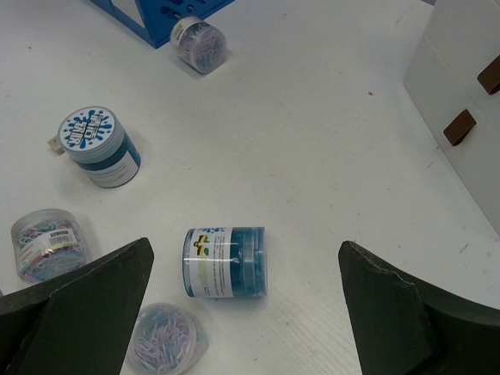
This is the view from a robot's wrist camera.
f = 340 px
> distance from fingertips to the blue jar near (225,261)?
The distance separating the blue jar near (225,261) from the fingertips is 0.140 meters.
